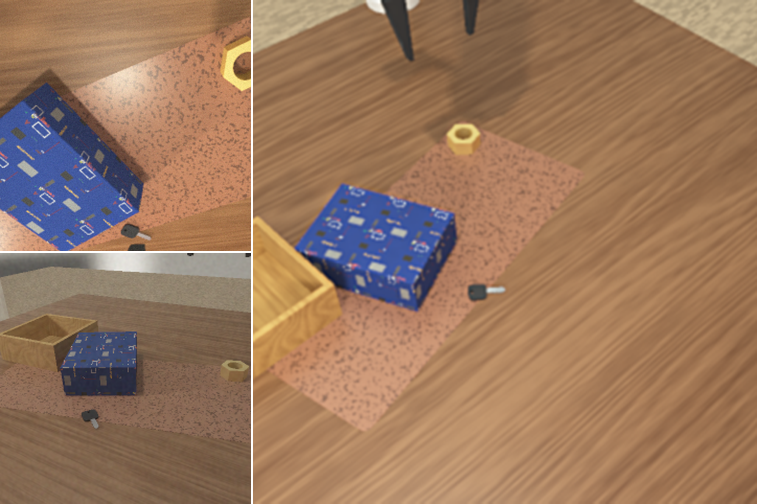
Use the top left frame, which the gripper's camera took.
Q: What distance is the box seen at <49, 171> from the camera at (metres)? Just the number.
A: 0.275
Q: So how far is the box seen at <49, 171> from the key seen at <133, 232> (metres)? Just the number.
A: 0.155
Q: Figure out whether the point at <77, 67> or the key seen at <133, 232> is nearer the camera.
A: point at <77, 67>
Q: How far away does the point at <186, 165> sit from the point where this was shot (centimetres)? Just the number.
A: 30.8
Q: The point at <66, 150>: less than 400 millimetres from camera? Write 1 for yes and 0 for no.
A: 1
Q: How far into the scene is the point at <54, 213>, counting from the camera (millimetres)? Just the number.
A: 298
